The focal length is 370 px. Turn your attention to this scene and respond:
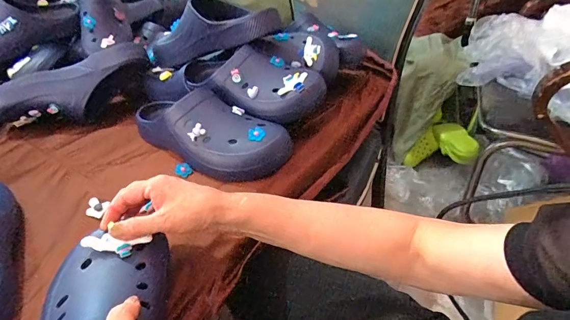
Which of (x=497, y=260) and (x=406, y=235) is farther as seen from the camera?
(x=406, y=235)

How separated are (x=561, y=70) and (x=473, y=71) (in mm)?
356

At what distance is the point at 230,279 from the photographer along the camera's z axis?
1.470 feet

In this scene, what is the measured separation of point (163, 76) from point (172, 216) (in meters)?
0.457

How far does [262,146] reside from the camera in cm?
54.4

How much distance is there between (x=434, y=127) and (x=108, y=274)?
1410mm

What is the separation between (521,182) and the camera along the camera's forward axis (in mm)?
1371

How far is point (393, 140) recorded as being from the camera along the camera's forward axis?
147.1cm

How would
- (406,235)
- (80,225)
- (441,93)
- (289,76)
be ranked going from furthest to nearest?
1. (441,93)
2. (289,76)
3. (80,225)
4. (406,235)

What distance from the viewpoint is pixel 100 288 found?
354mm

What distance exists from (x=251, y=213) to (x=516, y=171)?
52.71 inches

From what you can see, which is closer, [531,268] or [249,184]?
[531,268]

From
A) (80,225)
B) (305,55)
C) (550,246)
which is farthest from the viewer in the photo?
(305,55)

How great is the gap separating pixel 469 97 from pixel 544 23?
19.00 inches

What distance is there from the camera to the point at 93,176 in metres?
0.574

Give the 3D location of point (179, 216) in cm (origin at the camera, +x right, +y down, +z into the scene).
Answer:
(-10.4, 5.6, 36.4)

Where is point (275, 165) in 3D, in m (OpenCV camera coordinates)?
(-0.015, 0.008, 0.561)

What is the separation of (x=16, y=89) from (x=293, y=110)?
52.4cm

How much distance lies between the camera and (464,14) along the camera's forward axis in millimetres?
1781

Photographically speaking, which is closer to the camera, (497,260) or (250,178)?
(497,260)

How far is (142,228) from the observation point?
368mm

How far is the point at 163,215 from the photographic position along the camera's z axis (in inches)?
14.33

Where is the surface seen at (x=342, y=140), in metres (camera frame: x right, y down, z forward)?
(0.108, -0.036, 0.687)
